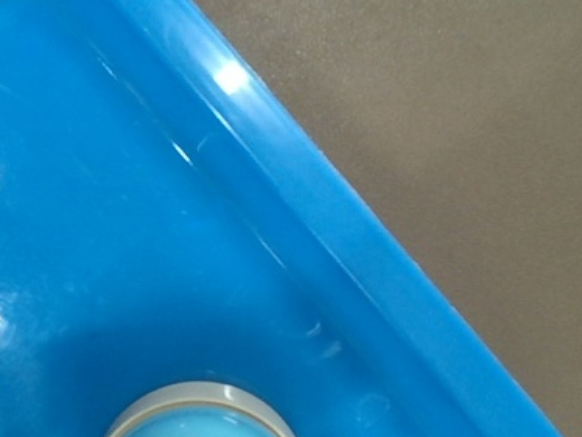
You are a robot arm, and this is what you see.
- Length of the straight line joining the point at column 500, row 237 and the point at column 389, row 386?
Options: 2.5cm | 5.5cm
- 5.5cm
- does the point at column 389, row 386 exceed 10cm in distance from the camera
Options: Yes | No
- Yes
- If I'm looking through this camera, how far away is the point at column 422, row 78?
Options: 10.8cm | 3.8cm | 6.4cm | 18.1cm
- 18.1cm
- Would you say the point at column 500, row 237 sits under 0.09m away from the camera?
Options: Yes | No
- No
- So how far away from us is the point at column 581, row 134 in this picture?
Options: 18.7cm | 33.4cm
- 18.7cm
